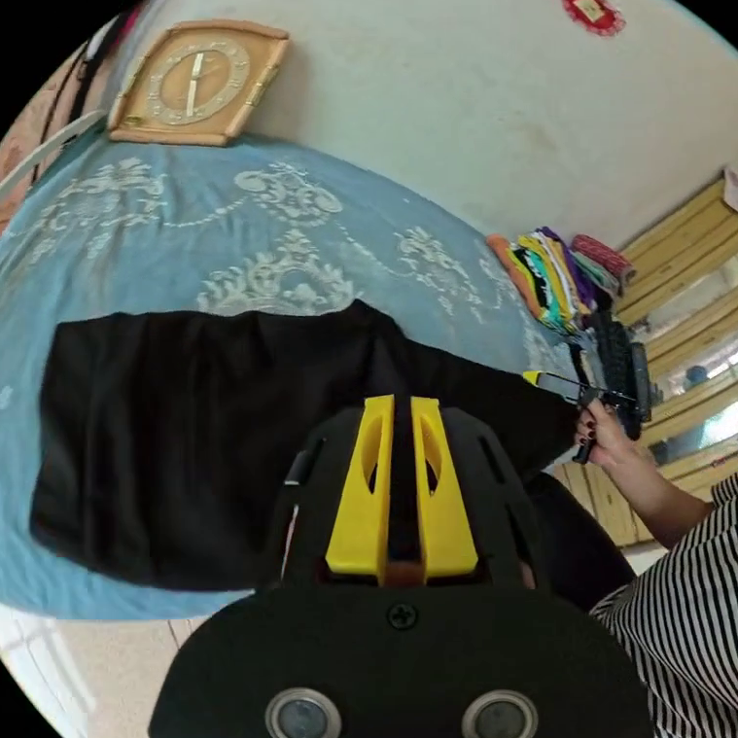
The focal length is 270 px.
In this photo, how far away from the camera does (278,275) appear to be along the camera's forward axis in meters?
0.395

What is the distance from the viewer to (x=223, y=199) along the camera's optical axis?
0.429m

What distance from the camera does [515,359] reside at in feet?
2.014

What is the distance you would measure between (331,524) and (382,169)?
1.054 m

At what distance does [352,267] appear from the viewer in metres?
0.485

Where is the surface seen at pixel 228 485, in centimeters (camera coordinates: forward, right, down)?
(20.8, -12.5, 9.5)

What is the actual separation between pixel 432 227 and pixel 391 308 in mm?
463

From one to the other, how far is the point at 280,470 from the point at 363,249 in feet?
1.466

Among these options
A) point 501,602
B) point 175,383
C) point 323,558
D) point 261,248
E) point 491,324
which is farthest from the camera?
point 491,324

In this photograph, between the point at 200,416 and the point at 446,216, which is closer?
the point at 200,416

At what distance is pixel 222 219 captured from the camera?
40.3 centimetres

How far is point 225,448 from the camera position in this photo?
0.224 meters

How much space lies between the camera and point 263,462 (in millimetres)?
236

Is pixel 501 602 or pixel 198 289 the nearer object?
pixel 501 602

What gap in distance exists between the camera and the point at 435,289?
22.93 inches

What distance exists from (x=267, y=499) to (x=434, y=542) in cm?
20.6

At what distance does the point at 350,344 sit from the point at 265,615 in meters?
0.305

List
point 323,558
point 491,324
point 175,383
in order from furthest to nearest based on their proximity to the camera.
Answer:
point 491,324 → point 175,383 → point 323,558

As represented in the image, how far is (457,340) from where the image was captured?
0.521 m

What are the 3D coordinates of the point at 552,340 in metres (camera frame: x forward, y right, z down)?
(0.841, 0.646, -0.121)

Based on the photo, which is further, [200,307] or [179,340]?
[200,307]

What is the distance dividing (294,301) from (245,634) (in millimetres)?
385

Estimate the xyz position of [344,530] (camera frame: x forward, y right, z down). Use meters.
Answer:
(0.065, -0.007, 0.042)
